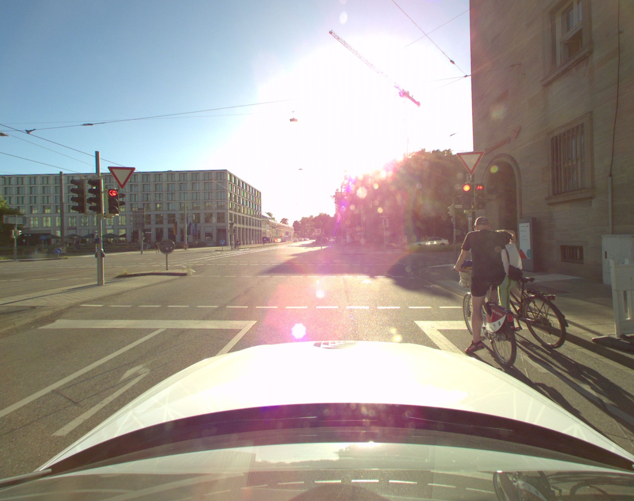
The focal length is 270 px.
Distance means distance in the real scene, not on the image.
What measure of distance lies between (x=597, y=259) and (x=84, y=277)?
1915 centimetres

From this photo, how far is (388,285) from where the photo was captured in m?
8.95

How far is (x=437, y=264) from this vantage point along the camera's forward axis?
15.7m

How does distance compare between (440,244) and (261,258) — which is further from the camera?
(440,244)

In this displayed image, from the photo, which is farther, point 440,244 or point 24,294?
point 440,244

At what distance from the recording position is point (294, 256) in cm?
2276

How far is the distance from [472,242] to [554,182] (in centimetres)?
797

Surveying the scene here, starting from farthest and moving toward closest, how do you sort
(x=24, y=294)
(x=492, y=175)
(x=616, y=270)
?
(x=492, y=175) > (x=24, y=294) > (x=616, y=270)

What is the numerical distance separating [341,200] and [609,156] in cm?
4108

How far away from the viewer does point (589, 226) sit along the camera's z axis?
7508mm

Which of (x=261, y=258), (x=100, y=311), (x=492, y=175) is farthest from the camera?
(x=261, y=258)

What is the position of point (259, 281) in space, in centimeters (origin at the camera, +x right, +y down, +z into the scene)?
(-207, 111, 1020)

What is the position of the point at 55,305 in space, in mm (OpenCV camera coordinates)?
(-6242, 1286, 6978)

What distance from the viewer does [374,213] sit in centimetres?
4349

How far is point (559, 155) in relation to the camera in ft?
27.8

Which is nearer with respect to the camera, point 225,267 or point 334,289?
point 334,289

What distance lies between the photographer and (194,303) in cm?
696

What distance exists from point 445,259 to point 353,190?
33.9 m

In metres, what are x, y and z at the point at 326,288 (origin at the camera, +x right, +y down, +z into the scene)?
(0.32, 1.17, 8.56)

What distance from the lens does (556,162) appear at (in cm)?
862

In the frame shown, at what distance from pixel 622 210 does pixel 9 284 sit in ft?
67.4

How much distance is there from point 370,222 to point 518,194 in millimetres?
33903

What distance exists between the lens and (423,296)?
725cm
